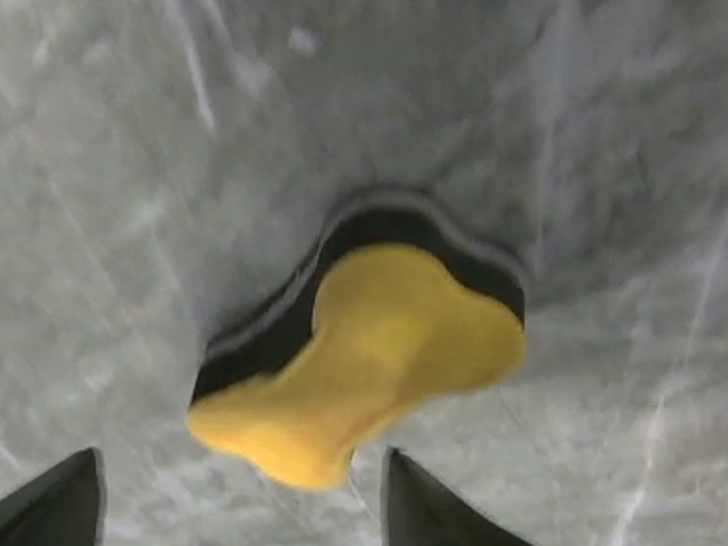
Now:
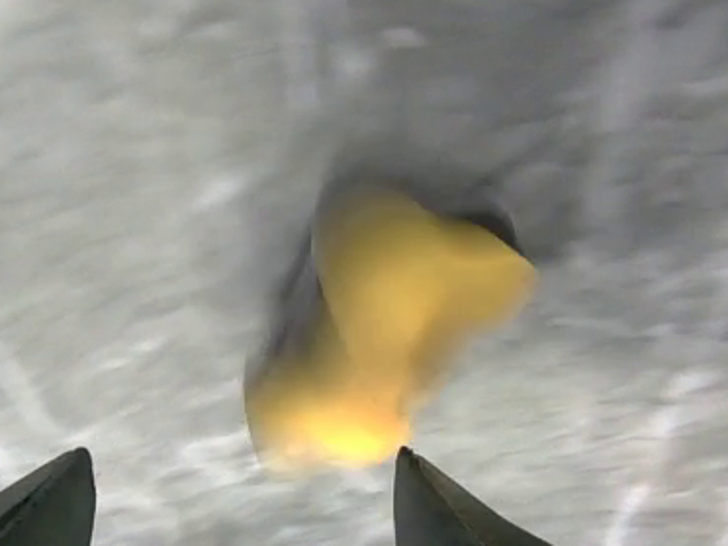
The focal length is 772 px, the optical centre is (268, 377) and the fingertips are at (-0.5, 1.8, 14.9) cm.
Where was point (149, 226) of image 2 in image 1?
[75, 260]
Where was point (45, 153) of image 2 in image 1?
out of view
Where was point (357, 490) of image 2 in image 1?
[339, 509]
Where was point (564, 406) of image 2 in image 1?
[544, 414]
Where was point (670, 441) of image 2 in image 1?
[664, 444]
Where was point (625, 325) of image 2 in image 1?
[596, 328]
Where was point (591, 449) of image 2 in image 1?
[580, 456]
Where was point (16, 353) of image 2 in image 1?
out of view
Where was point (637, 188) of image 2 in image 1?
[587, 183]
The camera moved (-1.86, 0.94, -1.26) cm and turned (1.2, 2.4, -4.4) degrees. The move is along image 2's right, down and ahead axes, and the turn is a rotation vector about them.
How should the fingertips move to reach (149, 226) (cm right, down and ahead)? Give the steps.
In image 1: (75, 260)
Lens distortion: small
With the camera's turn undone = (75, 260) rotated by (-1.2, -2.4, 4.4) degrees = (50, 259)
Parallax in x = 50 - 149 = -99 px
Pixels from centre = 50 - 268 = -218 px
Depth = (focal length × move right - pixels from centre × move ahead) / parallax = (772 × (-1.86) - (-218) × (-1.26)) / (-99) = (-1435.92 - 274.68) / (-99) = -1710.6 / (-99) = 17.3 cm
Right of the camera = (x - centre x) × depth / focal length = (149 - 268) × 17.3 / 772 = -2.7 cm
Down from the camera = (y - centre y) × depth / focal length = (226 - 377) × 17.3 / 772 = -3.4 cm
Offset = (right, down, depth) - fingertips = (-2.7, -3.4, 17.3) - (-0.5, 1.8, 14.9) = (-2.2, -5.2, 2.4) cm
Between the fingers? no
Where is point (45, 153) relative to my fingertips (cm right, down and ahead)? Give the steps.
In image 1: out of view, so can't triangulate
Depth ≈ 16.1 cm
Right of the camera = (x - centre x) × depth / focal length = (45 - 268) × 16.1 / 772 = -4.7 cm
Down from the camera = (y - centre y) × depth / focal length = (153 - 377) × 16.1 / 772 = -4.7 cm
Offset = (right, down, depth) - fingertips = (-4.7, -4.7, 16.1) - (-0.5, 1.8, 14.9) = (-4.2, -6.5, 1.2) cm
Between the fingers? no
